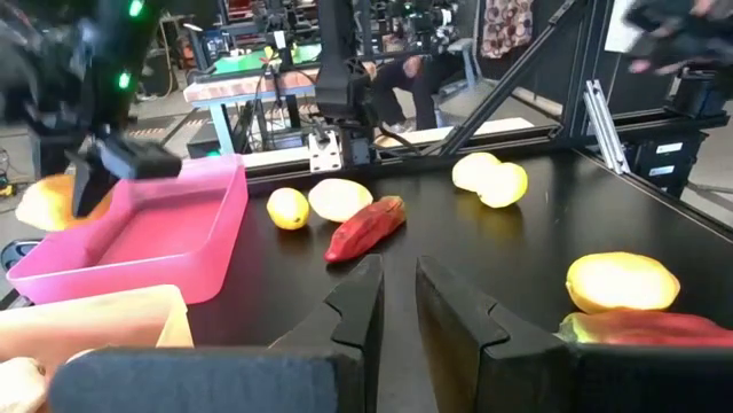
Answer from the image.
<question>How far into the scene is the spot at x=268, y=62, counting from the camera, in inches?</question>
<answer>Approx. 63.2 in.</answer>
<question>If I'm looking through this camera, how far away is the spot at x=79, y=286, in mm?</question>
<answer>Approx. 341 mm.</answer>
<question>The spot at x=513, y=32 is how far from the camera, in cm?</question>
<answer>Approx. 337.2 cm.</answer>
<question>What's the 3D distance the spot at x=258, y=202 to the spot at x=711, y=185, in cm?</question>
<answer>Approx. 240.1 cm.</answer>
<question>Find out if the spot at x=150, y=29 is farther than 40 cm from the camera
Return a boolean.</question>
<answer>False</answer>
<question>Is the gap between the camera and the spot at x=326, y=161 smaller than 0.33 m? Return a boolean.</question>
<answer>False</answer>
